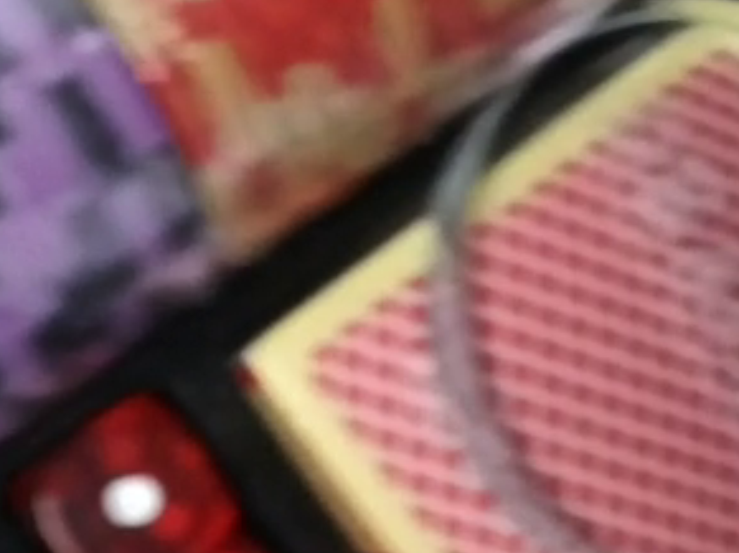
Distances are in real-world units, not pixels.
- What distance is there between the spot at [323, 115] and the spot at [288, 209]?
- My estimate is 0.9 cm.
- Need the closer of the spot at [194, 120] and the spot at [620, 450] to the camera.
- That's the spot at [194, 120].
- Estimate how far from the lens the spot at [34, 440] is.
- 11.4 cm, roughly.
